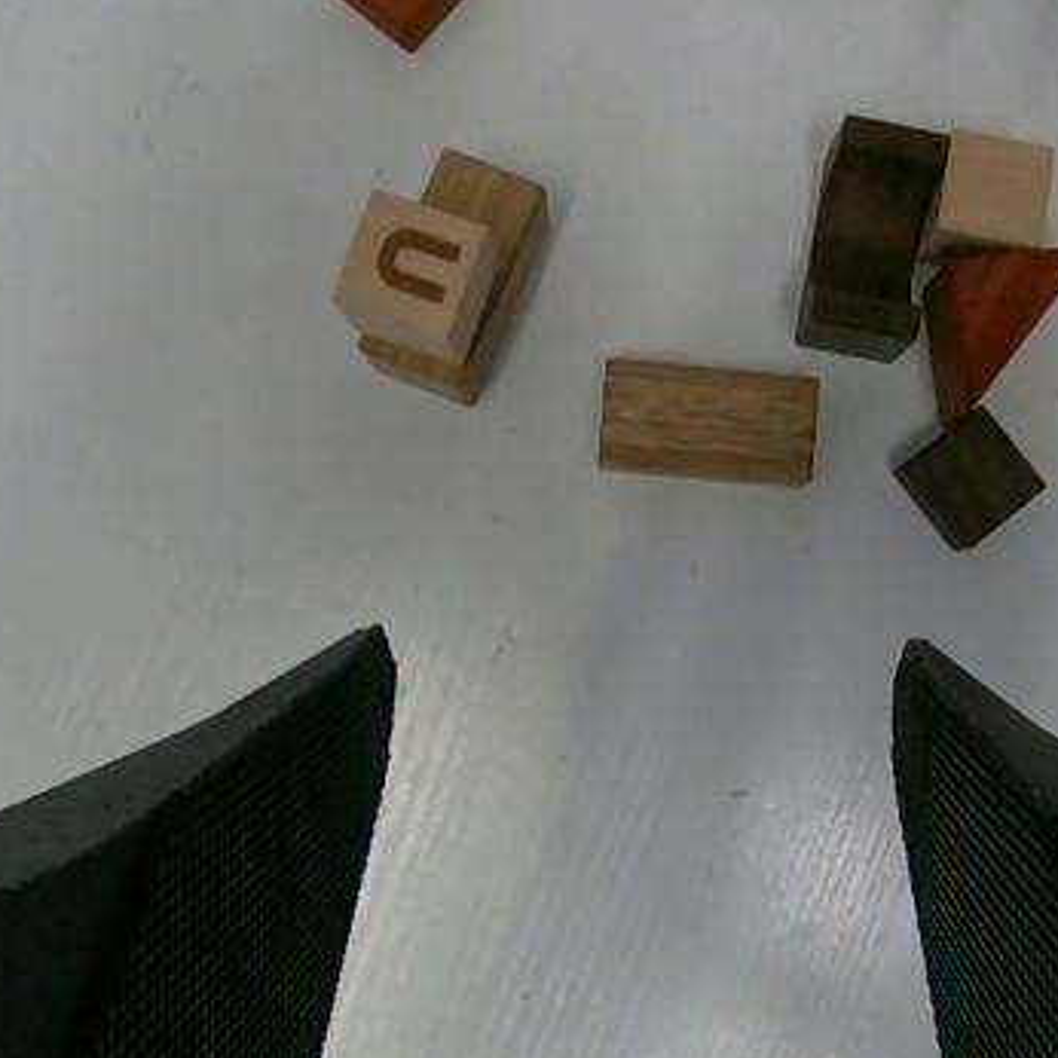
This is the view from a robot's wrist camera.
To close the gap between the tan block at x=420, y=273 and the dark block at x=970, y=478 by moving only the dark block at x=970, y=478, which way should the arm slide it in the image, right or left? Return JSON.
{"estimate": "left"}

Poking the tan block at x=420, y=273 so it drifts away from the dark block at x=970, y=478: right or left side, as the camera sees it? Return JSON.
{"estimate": "right"}

